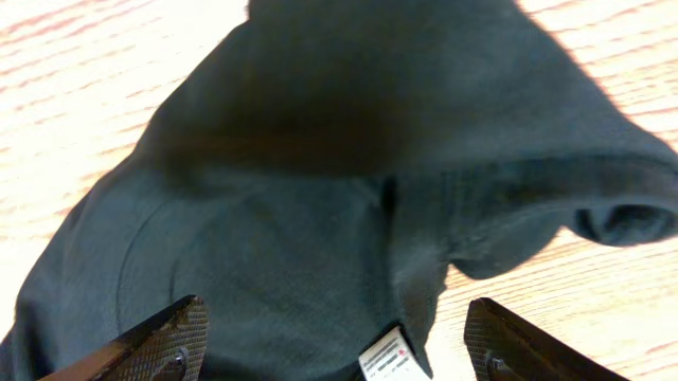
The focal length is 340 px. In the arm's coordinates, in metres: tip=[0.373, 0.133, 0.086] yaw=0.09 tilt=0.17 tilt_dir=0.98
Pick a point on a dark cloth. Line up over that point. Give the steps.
Dark cloth: at (387, 138)
Where the gripper would land: (318, 212)
Gap right in the picture ≈ 0.032 m
Gap up in the picture ≈ 0.037 m
Picture right, in the arm's axes = (cos(yaw), sin(yaw)) = (cos(0.09), sin(0.09)) = (0.996, 0.090)
Picture up, in the arm's axes = (-sin(yaw), cos(yaw)) = (-0.090, 0.996)
Move = gap right * picture right + gap up * picture up = 0.032 * (0.996, 0.090) + 0.037 * (-0.090, 0.996) = (0.029, 0.040) m
Goal = tip + move = (0.373, 0.133) + (0.029, 0.040) = (0.402, 0.173) m
Distance to move = sqrt(0.029^2 + 0.040^2) = 0.049 m
Already lined up (within 0.02 m)? 0.049 >= 0.02, so no
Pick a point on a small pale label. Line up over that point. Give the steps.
Small pale label: at (389, 364)
Where the gripper would land: (318, 212)
Gap right in the picture ≈ 0.040 m
Gap up in the picture ≈ -0.096 m
Picture right, in the arm's axes = (cos(yaw), sin(yaw)) = (cos(0.09), sin(0.09)) = (0.996, 0.090)
Picture up, in the arm's axes = (-sin(yaw), cos(yaw)) = (-0.090, 0.996)
Move = gap right * picture right + gap up * picture up = 0.040 * (0.996, 0.090) + (-0.096) * (-0.090, 0.996) = (0.048, -0.092) m
Goal = tip + move = (0.373, 0.133) + (0.048, -0.092) = (0.421, 0.041) m
Distance to move = sqrt(0.048^2 + (-0.092)^2) = 0.104 m
Already lined up (within 0.02 m)? 0.104 >= 0.02, so no
